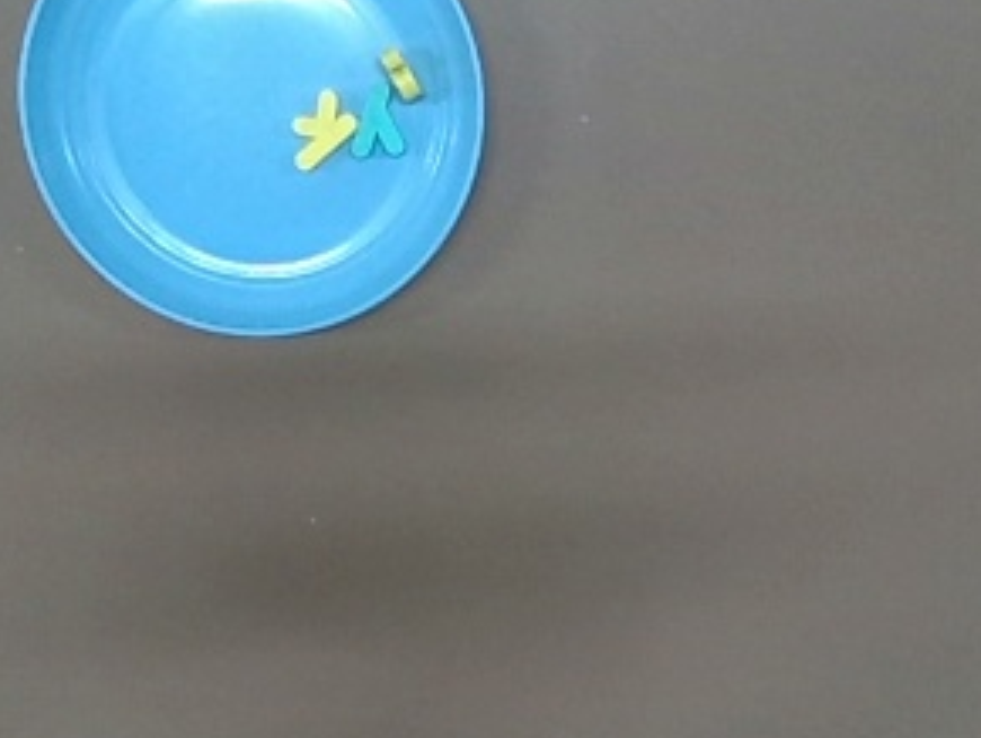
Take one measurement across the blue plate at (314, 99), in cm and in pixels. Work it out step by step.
Actual size ≈ 19.8 cm
Edge pixels: (21, 99), (482, 99)
Size in pixels = 482 - 21 = 461 px
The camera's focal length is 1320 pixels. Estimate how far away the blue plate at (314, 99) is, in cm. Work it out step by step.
Depth = focal length · actual size / size in pixels = 1320 · 19.8 / 461 = 56.7 cm
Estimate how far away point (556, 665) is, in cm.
66.1
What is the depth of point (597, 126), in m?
0.591
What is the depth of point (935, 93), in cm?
59.2
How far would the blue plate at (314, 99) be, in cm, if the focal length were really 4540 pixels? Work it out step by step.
Depth = focal length · actual size / size in pixels = 4540 · 19.8 / 461 = 195.0 cm
